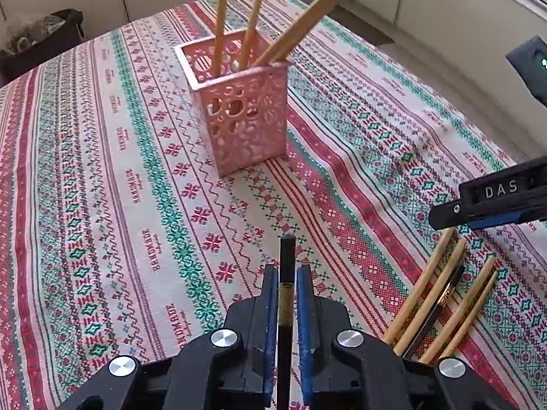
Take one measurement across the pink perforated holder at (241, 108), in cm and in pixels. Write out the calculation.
True span ≈ 7.0 cm
Edge pixels: (196, 112), (286, 83)
Span in pixels = √((286 - 196)² + (112 - 83)²) = 95 px
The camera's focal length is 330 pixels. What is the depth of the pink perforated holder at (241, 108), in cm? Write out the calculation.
Depth = focal length × true span / span in pixels = 330 × 7.0 / 95 = 24.3 cm
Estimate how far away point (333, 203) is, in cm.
26.8
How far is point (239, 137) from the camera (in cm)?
25.6
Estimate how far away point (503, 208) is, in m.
0.164
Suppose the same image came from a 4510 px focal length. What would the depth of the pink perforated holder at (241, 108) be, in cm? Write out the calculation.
Depth = focal length × true span / span in pixels = 4510 × 7.0 / 95 = 332.3 cm
